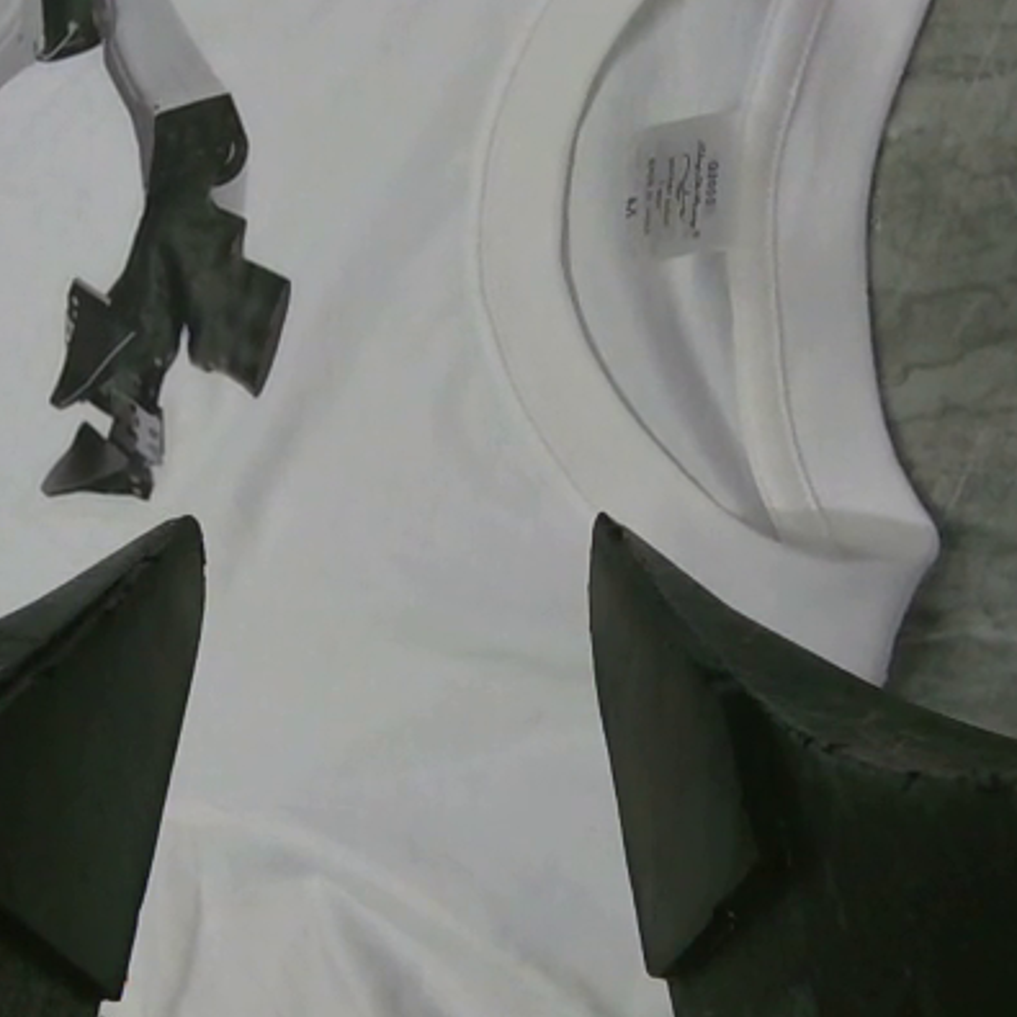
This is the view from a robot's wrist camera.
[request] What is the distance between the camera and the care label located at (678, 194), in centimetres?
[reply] 22.4 cm.
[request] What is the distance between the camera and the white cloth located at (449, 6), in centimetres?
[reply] 25.3 cm.
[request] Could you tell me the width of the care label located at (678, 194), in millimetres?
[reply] 23 mm.
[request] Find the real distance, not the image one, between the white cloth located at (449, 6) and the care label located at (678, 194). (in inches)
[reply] 3.1 in.
